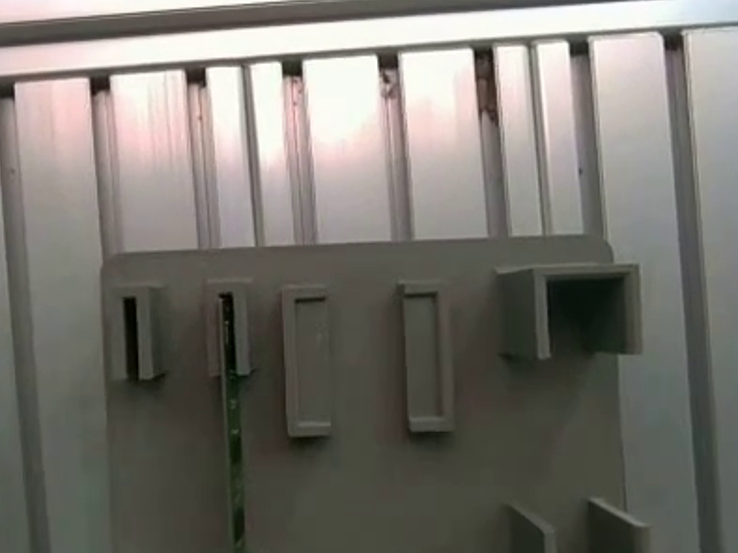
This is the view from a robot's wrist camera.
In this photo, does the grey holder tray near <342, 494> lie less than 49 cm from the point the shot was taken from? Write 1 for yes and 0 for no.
1

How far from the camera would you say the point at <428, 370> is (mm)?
~291 mm.

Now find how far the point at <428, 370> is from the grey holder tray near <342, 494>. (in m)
~0.060 m.

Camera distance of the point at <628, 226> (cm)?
~32.0 cm.

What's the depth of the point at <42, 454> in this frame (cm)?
~28.5 cm.

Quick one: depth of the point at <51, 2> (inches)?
~11.6 in.

